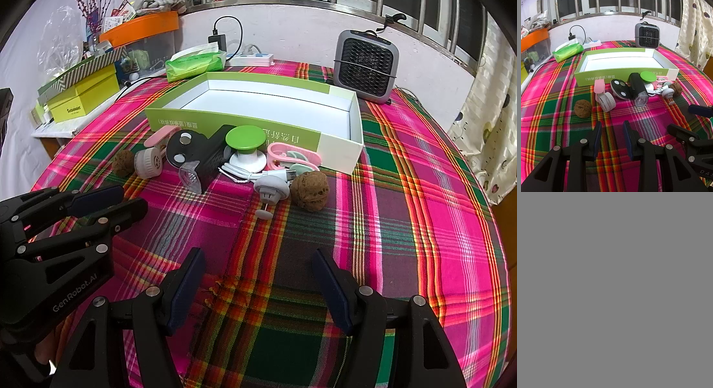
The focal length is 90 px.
From the viewpoint of this photo, the box at column 623, row 74 is 17.8 centimeters away.
The distance between the camera and the green knob at column 648, row 76 comes out to 16.1 centimeters.
Along the camera's viewing axis, the pink clip at column 599, row 87 is 15.1 centimeters out.
